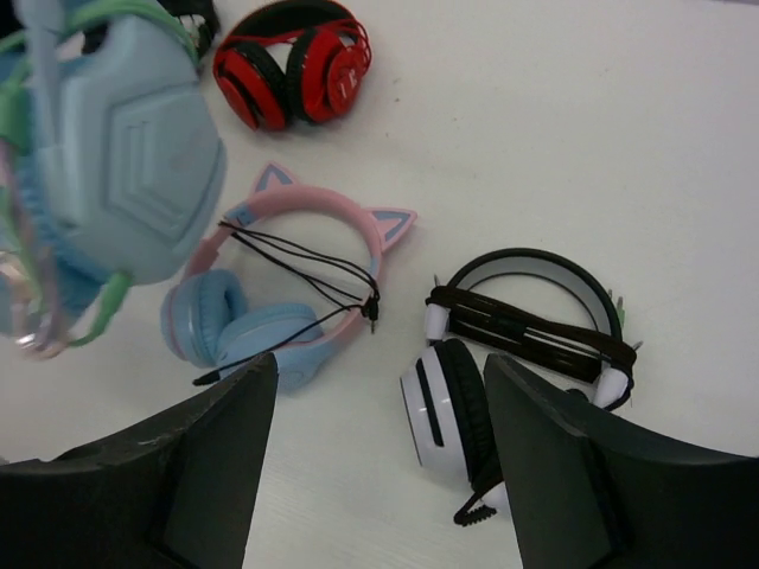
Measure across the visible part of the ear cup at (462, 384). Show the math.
Actual size ≈ 8.4 cm
Edges: (451, 340), (484, 463)
Size in the image = √((484 - 451)² + (463 - 340)²) = 127 px
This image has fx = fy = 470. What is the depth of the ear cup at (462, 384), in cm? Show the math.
Depth = focal length · actual size / size in the image = 470 · 8.4 / 127 = 31.1 cm
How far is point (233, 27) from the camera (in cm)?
53.3
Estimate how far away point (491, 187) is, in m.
0.45
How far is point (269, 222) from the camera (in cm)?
47.6
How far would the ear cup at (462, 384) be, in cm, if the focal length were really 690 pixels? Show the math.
Depth = focal length · actual size / size in the image = 690 · 8.4 / 127 = 45.6 cm
